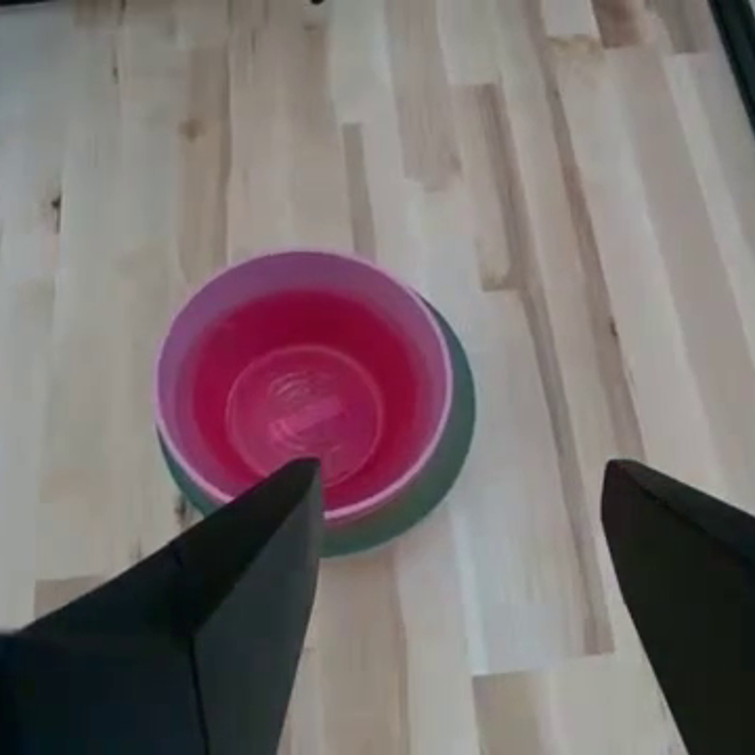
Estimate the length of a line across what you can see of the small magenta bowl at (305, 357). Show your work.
True size ≈ 15.2 cm
Edge pixels: (157, 364), (452, 406)
Apparent size = sqrt((452 - 157)^2 + (406 - 364)^2) = 298 px
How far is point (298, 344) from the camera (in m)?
0.41
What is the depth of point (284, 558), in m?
0.08
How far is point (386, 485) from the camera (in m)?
0.35
